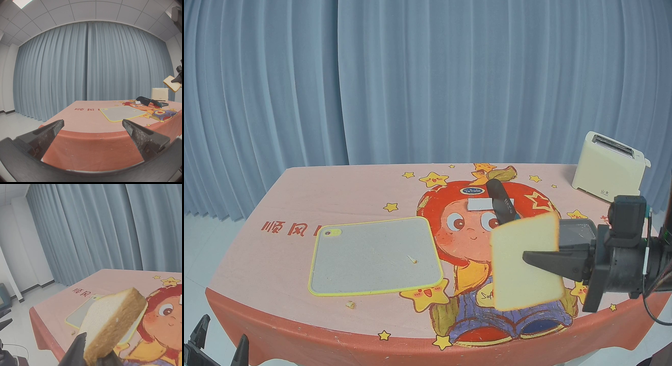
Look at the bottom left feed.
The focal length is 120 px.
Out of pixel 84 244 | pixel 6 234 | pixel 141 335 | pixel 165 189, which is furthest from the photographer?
pixel 6 234

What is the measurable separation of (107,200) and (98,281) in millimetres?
919

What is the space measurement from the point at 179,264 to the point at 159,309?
81.3 centimetres

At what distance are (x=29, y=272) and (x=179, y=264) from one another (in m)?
3.810

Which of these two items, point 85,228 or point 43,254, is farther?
point 43,254

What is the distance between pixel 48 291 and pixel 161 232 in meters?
2.912

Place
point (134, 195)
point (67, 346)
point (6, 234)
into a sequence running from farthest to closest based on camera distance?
1. point (6, 234)
2. point (134, 195)
3. point (67, 346)

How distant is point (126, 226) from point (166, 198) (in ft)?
1.468

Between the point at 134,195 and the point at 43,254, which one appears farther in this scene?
the point at 43,254

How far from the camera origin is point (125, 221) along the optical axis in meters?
1.096

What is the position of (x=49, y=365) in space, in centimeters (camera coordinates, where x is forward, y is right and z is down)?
(99.8, -41.4, 90.6)

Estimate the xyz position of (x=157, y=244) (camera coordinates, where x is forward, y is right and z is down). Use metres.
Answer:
(0.966, 0.587, -0.269)

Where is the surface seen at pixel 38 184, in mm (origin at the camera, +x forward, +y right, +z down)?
(2177, -1184, -2042)

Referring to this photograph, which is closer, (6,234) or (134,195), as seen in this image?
(134,195)

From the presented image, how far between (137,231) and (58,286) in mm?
2694

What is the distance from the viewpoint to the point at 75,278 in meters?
2.522

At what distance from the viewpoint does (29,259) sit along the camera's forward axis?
3.434m

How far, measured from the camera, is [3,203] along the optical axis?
2.856 meters

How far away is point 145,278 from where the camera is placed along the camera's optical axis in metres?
0.552

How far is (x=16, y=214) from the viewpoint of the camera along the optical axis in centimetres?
304.9

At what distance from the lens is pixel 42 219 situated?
268.5cm

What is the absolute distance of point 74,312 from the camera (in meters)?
0.459

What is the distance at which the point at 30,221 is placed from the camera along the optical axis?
3269 millimetres
